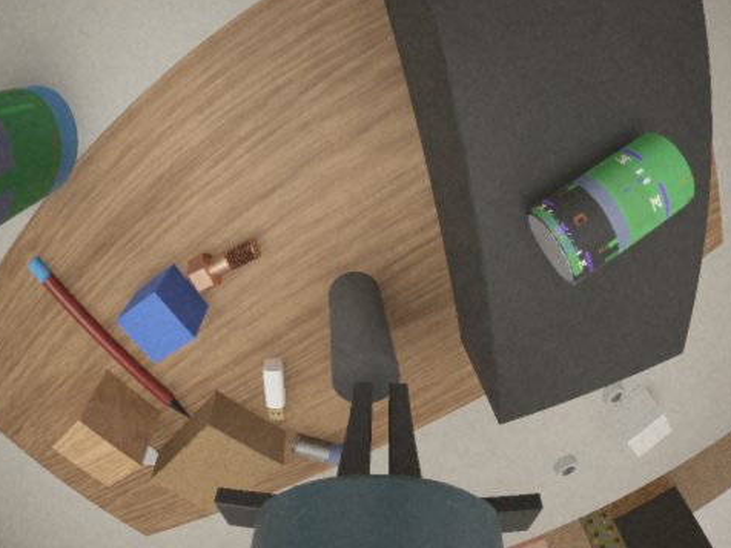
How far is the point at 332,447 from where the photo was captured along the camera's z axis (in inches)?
9.68

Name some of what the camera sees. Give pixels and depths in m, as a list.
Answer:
- plug (274, 387): 0.214 m
- bolt (214, 267): 0.179 m
- battery (611, 206): 0.099 m
- cylinder (360, 336): 0.152 m
- cube (163, 313): 0.168 m
- box (535, 115): 0.109 m

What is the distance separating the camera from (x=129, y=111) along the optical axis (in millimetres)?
153

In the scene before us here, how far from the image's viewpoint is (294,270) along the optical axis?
0.646 ft

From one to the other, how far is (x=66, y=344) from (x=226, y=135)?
161 mm

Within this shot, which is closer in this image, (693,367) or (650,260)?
(650,260)

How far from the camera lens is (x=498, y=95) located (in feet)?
0.348

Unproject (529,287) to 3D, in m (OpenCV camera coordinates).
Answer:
(0.057, 0.004, 0.136)

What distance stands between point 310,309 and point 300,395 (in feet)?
0.197

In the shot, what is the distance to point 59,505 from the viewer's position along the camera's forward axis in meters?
0.284

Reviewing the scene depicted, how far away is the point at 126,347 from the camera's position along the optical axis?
208mm

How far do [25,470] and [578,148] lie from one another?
0.458 meters

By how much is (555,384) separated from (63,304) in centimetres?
24.7

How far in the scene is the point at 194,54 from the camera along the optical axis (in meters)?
0.147

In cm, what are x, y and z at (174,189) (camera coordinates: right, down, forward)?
(-8.7, -3.9, 17.3)

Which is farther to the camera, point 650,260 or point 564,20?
point 650,260

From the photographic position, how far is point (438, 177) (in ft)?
0.526
